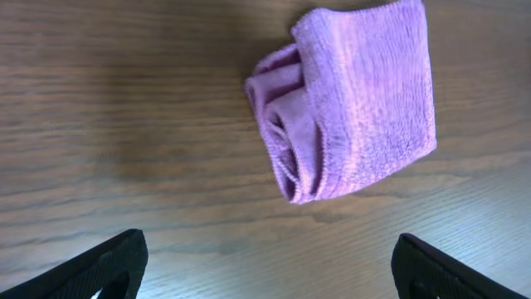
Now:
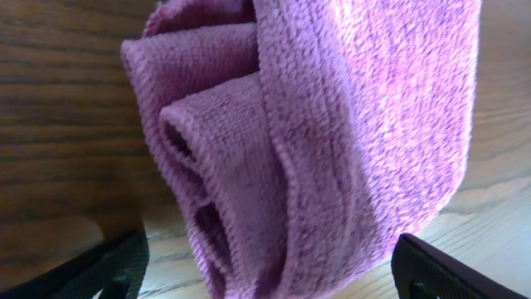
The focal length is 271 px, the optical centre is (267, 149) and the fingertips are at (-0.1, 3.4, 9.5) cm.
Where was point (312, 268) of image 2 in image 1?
[335, 171]
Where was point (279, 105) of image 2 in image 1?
[315, 100]
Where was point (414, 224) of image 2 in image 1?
[396, 163]
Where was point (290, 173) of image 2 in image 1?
[322, 130]
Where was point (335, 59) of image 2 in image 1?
[340, 77]
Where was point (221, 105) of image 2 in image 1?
[290, 102]
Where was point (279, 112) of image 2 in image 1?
[315, 103]
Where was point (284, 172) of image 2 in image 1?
[319, 129]
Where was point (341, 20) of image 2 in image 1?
[344, 55]
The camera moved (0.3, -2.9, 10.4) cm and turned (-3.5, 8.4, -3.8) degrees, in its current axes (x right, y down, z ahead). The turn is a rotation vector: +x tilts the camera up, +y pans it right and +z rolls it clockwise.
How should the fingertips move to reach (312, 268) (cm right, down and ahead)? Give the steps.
Same point in image 1: (335, 171)
Lens distortion: small
Corrected for the turn = (335, 171) rotated by (3.5, -8.4, 3.8) degrees = (293, 157)
Shift in y = 157 − 268 = -111 px
Pixels from centre = 157 − 149 = 8 px
Depth = (focal length × move down − pixels from centre × move ahead) / shift = (271 × (-2.9) − 8 × 10.4) / (-111) = (-785.9 − 83.2) / (-111) = -869.1 / (-111) = 7.8 cm
Right of the camera = (x − centre x) × depth / focal length = (312 − 267) × 7.8 / 271 = 1.3 cm
Down from the camera = (y − centre y) × depth / focal length = (268 − 149) × 7.8 / 271 = 3.4 cm
From the fingertips = (right, down, depth) − fingertips = (1.3, 3.4, 7.8) − (-0.1, 3.4, 9.5) = (1.4, 0.0, -1.7) cm
Would the fingertips close on that exact spot? yes
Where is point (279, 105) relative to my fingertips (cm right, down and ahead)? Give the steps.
Same point in image 1: (315, 100)
Lens distortion: small, but the shift is too small to rely on once the turn is undone
Depth ≈ 8.1 cm
Right of the camera = (x − centre x) × depth / focal length = (279 − 267) × 8.1 / 271 = 0.4 cm
Down from the camera = (y − centre y) × depth / focal length = (105 − 149) × 8.1 / 271 = -1.3 cm
From the fingertips = (right, down, depth) − fingertips = (0.4, -1.3, 8.1) − (-0.1, 3.4, 9.5) = (0.5, -4.7, -1.4) cm
Would the fingertips close on that exact spot? no
